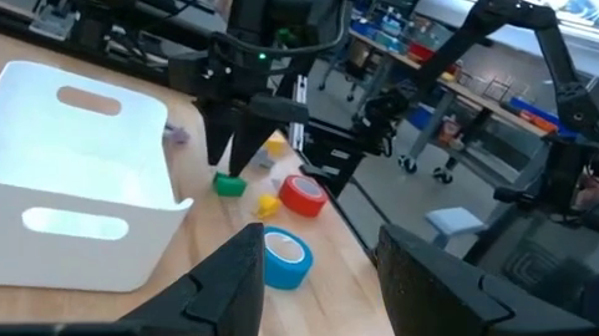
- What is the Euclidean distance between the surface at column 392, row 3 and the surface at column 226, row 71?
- 17.5 feet
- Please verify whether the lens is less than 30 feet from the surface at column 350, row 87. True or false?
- true
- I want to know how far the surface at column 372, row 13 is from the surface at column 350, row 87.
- 3.6 feet
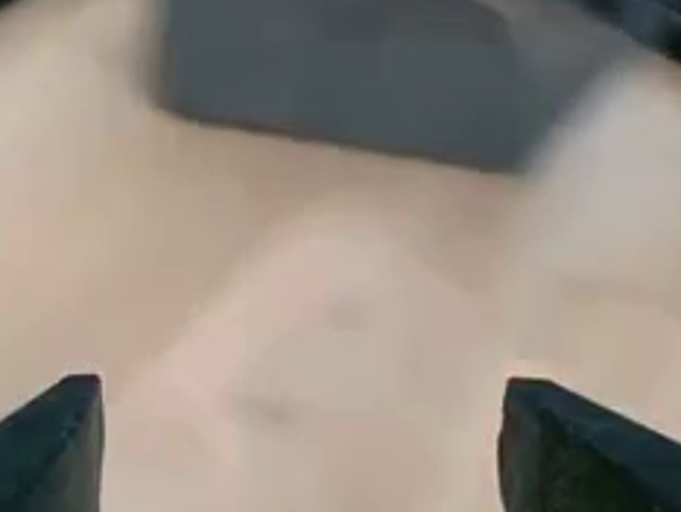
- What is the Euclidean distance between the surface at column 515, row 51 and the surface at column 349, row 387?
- 0.5 feet
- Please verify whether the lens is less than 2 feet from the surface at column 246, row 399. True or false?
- true
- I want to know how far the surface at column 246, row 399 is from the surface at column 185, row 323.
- 0.1 feet
